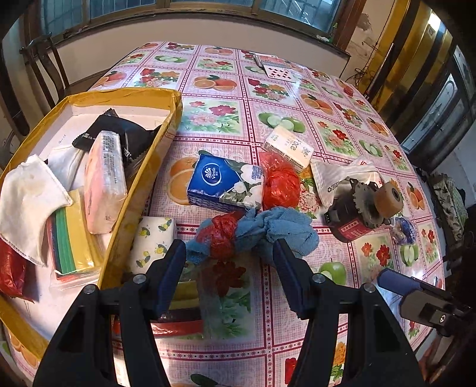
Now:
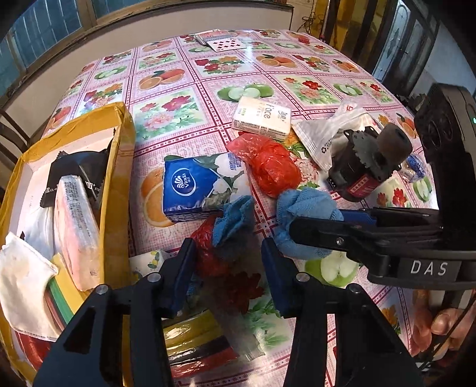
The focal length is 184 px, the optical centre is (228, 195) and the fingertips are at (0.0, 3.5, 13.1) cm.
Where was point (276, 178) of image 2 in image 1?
[274, 192]
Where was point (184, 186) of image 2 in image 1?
[211, 177]
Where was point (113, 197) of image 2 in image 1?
[147, 169]
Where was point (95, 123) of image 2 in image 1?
[148, 99]
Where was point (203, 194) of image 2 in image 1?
[224, 188]
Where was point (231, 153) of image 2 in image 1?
[255, 166]
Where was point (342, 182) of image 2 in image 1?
[336, 220]
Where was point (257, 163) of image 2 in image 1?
[268, 177]
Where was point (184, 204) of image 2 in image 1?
[207, 190]
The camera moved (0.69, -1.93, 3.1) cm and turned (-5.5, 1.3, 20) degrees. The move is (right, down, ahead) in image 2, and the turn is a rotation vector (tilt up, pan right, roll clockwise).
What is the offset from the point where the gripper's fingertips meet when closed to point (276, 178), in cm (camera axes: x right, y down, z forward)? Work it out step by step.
Match in image 1: (274, 192)
Lens distortion: small
Without the rotation = (274, 192) rotated by (5.5, -1.3, -20) degrees = (263, 160)
Parallax in y = 160 - 178 = -18 px
Pixels from centre = 160 - 195 = -35 px
Depth = (focal length × move down - pixels from centre × move ahead) / parallax = (184 × (-1.93) - (-35) × 3.1) / (-18) = (-355.12 - (-108.5)) / (-18) = -246.62 / (-18) = 13.7 cm
Right of the camera = (x - centre x) × depth / focal length = (276 - 228) × 13.7 / 184 = 3.6 cm
Down from the camera = (y - centre y) × depth / focal length = (178 - 195) × 13.7 / 184 = -1.3 cm
From the fingertips = (right, down, depth) - fingertips = (3.6, -1.3, 13.7) - (0.0, 3.5, 13.1) = (3.6, -4.8, 0.6) cm
Between the fingers? no
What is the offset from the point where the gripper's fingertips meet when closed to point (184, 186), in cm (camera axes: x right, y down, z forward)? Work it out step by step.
Match in image 1: (211, 177)
Lens distortion: small
Without the rotation = (211, 177) rotated by (5.5, -1.3, -20) degrees = (198, 167)
Parallax in y = 167 - 186 = -19 px
Pixels from centre = 167 - 195 = -28 px
Depth = (focal length × move down - pixels from centre × move ahead) / parallax = (184 × (-1.93) - (-28) × 3.1) / (-19) = (-355.12 - (-86.8)) / (-19) = -268.32 / (-19) = 14.1 cm
Right of the camera = (x - centre x) × depth / focal length = (184 - 228) × 14.1 / 184 = -3.4 cm
Down from the camera = (y - centre y) × depth / focal length = (186 - 195) × 14.1 / 184 = -0.7 cm
From the fingertips = (right, down, depth) - fingertips = (-3.4, -0.7, 14.1) - (0.0, 3.5, 13.1) = (-3.4, -4.2, 1.0) cm
Between the fingers? no
